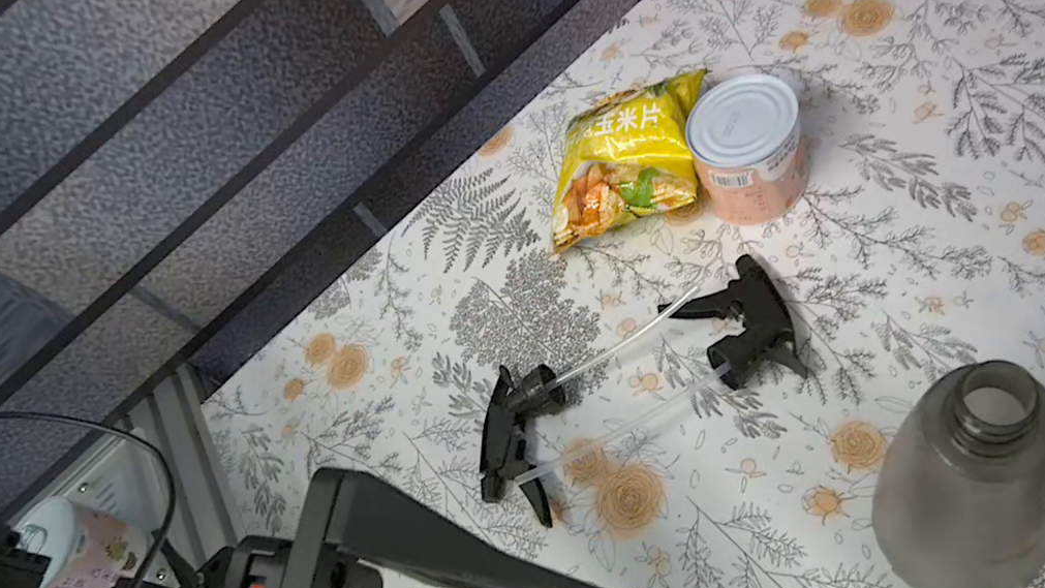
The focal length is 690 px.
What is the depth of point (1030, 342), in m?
0.40
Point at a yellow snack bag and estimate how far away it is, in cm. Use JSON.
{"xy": [631, 171], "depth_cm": 50.5}
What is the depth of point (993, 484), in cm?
25.5
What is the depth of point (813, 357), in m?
0.44
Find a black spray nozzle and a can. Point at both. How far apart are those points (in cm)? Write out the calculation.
Black spray nozzle: pixel (748, 300), depth ≈ 45.5 cm
Can: pixel (741, 131), depth ≈ 46.0 cm
Gap across the image ≈ 10.5 cm
Depth gap = 46.0 - 45.5 = 0.5 cm
Straight-line distance = √(gap across the image² + depth gap²) = √(10.5² + 0.5²) = 10.5 cm
